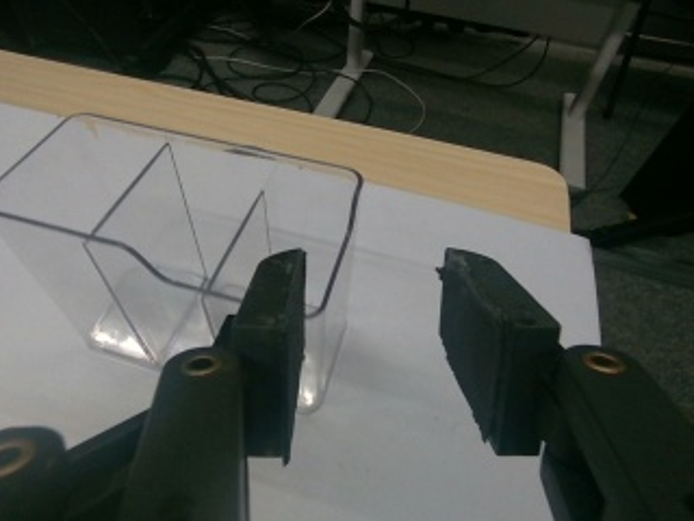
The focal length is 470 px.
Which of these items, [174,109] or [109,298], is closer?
[109,298]

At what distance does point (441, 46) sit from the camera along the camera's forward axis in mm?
1785

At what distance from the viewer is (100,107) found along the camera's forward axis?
400mm

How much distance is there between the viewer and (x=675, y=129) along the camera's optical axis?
1037mm

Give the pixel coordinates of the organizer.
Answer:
(168, 250)

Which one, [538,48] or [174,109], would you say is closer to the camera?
[174,109]

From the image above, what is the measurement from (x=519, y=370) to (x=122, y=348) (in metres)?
0.21

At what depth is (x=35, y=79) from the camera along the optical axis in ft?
1.39

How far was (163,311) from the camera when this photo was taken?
0.628 ft

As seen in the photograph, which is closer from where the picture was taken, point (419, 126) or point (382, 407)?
point (382, 407)

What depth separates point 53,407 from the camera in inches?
8.54

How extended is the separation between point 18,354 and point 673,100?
6.583 feet

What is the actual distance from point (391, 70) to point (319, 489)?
1.65 metres

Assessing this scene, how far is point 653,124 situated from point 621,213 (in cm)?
50.1

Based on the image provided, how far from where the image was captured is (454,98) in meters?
1.56

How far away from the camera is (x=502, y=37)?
1843 mm

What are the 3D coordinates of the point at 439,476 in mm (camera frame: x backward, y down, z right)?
(-211, 96, 41)

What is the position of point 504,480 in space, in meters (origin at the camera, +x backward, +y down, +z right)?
(-0.212, 0.098, 0.070)
